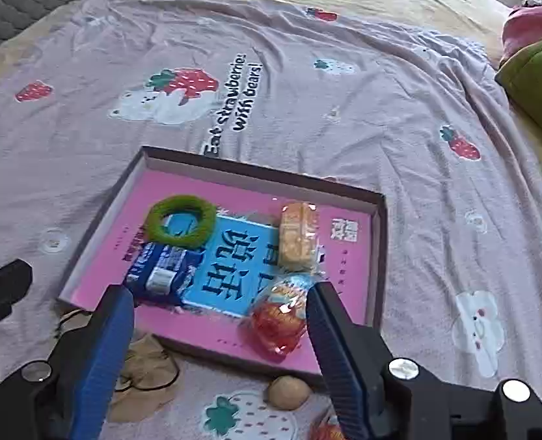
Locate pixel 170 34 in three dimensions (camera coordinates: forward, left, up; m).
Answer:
(0.709, 0.192, 0.366)

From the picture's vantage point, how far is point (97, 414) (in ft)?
0.251

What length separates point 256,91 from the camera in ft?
1.980

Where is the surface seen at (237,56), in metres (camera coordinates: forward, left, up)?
(0.669, 0.056, 0.291)

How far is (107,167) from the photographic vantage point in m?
0.476

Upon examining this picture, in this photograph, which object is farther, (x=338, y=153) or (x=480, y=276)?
(x=338, y=153)

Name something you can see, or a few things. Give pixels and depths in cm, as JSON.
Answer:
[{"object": "tray", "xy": [380, 249], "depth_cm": 41.6}]

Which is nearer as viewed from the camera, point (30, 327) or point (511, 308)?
point (30, 327)

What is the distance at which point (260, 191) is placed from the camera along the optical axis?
0.472m

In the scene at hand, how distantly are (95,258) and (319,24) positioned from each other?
0.661 meters

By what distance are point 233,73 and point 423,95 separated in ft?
1.067

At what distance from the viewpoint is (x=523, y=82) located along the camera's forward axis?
0.618 meters

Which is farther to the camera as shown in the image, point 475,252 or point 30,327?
point 475,252

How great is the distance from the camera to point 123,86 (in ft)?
1.926

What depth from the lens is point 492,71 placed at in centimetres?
70.0

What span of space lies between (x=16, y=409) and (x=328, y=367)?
0.075 m

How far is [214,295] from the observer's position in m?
0.383
